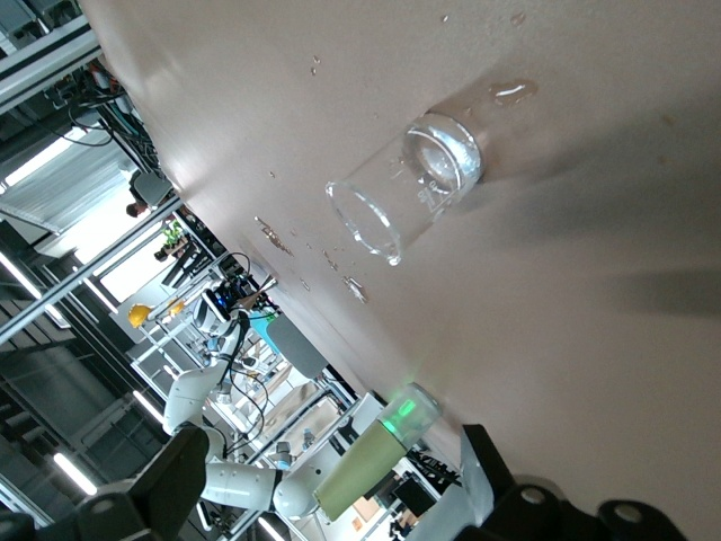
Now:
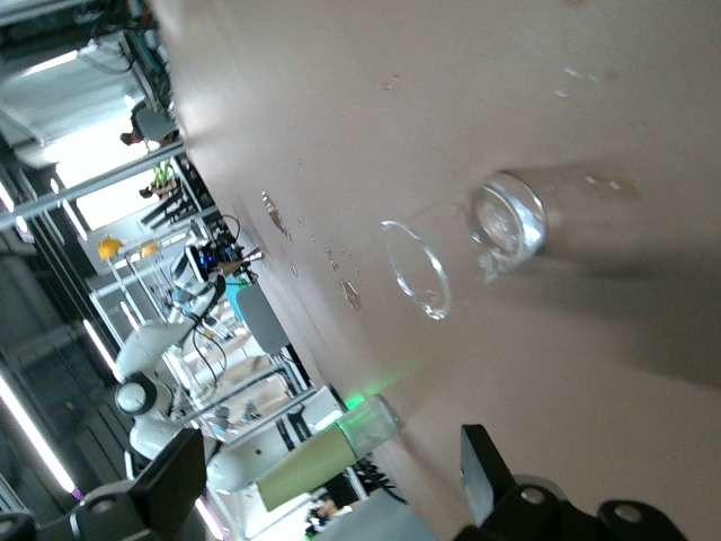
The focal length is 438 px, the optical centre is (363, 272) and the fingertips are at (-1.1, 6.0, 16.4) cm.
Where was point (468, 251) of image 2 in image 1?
[411, 195]
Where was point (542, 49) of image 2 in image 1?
out of view
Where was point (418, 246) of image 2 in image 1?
[366, 203]
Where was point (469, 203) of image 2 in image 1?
[408, 153]
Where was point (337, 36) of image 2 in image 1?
[261, 40]
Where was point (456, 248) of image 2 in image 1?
[400, 194]
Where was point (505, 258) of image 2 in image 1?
[450, 193]
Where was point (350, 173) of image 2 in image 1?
[315, 167]
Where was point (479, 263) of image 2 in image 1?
[419, 199]
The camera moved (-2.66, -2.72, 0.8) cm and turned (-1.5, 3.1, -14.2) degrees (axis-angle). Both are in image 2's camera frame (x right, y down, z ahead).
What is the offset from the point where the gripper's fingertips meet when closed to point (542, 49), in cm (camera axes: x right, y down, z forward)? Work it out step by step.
Match in image 1: out of view, so can't triangulate
Depth ≈ 15.5 cm
Right of the camera = (x - centre x) × depth / focal length = (542 - 363) × 15.5 / 438 = 6.3 cm
Down from the camera = (y - centre y) × depth / focal length = (49 - 272) × 15.5 / 438 = -7.9 cm
Offset = (right, down, depth) - fingertips = (6.3, -7.9, 15.5) - (-1.1, 6.0, 16.4) = (7.4, -13.9, -0.9) cm
Between the fingers? no
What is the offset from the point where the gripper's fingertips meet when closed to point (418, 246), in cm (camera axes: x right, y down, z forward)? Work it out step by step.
Match in image 1: (366, 203)
Lens distortion: small
Without the rotation = (366, 203) rotated by (1.5, -3.1, 14.2) degrees = (361, 191)
Disparity in x = 361 - 418 = -57 px
Pixels from centre = 361 - 363 = -2 px
Depth = (focal length × move right - pixels from centre × move ahead) / disparity = (438 × (-2.66) - (-2) × 0.8) / (-57) = (-1165.08 - (-1.6)) / (-57) = -1163.48 / (-57) = 20.4 cm
Right of the camera = (x - centre x) × depth / focal length = (418 - 363) × 20.4 / 438 = 2.6 cm
Down from the camera = (y - centre y) × depth / focal length = (246 - 272) × 20.4 / 438 = -1.2 cm
Offset = (right, down, depth) - fingertips = (2.6, -1.2, 20.4) - (-1.1, 6.0, 16.4) = (3.7, -7.2, 4.0) cm
Between the fingers? no
